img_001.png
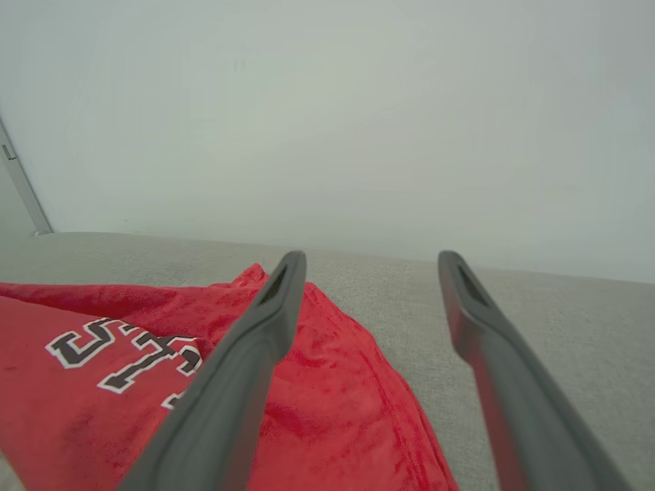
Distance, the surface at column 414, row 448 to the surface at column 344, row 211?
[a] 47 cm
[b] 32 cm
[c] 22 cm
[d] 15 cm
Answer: a
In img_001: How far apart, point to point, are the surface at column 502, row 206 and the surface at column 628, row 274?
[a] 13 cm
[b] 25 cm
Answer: b
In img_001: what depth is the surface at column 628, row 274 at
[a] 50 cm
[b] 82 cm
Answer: a
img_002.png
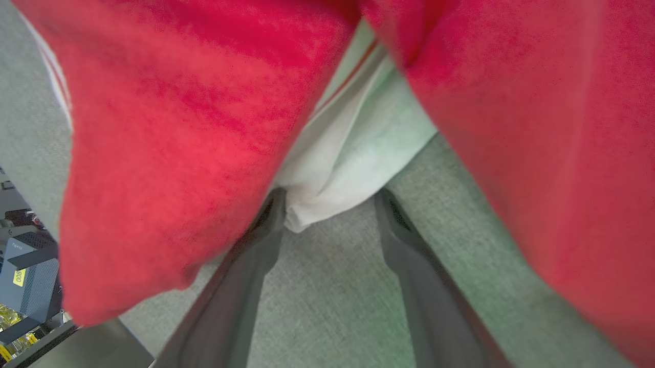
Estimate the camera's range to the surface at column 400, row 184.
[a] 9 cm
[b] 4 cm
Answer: a
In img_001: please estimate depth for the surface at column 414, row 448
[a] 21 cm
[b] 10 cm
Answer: a
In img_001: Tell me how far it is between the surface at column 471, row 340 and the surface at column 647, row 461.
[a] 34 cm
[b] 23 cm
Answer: b
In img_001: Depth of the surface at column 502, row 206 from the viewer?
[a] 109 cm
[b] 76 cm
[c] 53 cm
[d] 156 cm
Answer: c
